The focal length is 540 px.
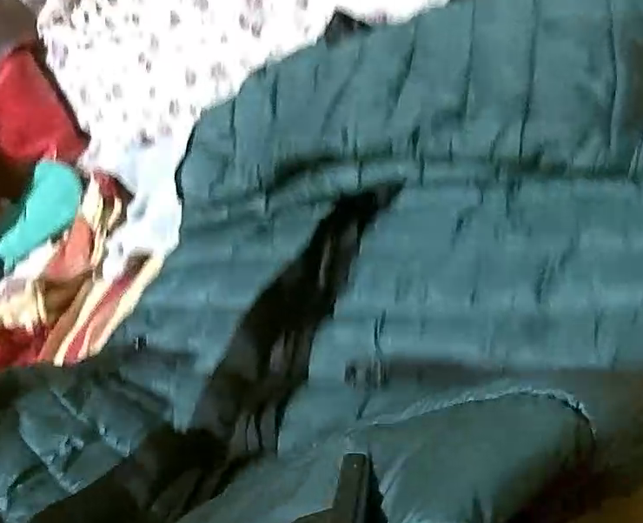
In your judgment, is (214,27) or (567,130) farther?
(214,27)

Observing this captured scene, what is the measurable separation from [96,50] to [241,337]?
2.495 ft

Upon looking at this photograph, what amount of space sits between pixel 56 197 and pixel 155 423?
2.059 feet

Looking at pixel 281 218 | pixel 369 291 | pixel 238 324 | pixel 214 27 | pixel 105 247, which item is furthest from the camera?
pixel 105 247

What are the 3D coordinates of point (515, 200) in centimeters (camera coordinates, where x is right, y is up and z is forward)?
(11.1, 3.7, 29.6)

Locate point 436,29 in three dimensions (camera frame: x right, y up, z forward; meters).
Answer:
(0.080, 0.177, 0.372)

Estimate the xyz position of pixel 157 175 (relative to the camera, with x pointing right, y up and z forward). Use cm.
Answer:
(-22.6, 12.1, 71.0)

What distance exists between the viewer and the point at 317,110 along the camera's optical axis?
0.387 metres

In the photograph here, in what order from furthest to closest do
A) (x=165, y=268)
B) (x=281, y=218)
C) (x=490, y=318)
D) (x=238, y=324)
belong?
(x=165, y=268) > (x=281, y=218) > (x=238, y=324) > (x=490, y=318)

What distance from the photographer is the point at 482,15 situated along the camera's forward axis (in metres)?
0.349

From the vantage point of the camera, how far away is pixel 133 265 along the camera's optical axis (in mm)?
610

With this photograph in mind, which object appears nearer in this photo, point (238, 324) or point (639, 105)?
point (639, 105)

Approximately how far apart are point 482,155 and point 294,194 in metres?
0.157

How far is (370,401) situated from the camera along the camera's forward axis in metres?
0.250

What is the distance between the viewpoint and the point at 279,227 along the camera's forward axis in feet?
1.383

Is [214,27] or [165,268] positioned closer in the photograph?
[165,268]

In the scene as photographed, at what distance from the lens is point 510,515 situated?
0.282 feet

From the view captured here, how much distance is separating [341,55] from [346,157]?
0.394 feet

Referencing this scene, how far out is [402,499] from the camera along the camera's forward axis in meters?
0.094

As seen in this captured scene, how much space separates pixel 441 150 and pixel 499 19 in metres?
0.117

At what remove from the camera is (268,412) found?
28.2 cm

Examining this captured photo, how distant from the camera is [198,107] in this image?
71.4cm

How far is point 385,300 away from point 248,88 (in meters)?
0.299
